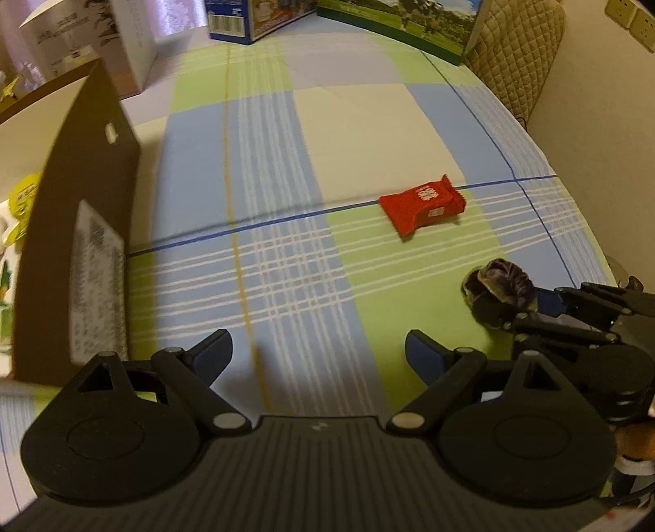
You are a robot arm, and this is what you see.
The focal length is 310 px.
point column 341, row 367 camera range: 18.2 cm
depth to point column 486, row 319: 18.8 cm
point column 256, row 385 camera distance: 17.4 cm
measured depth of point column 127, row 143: 21.5 cm
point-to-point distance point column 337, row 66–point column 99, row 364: 38.0 cm
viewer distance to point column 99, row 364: 7.3 cm
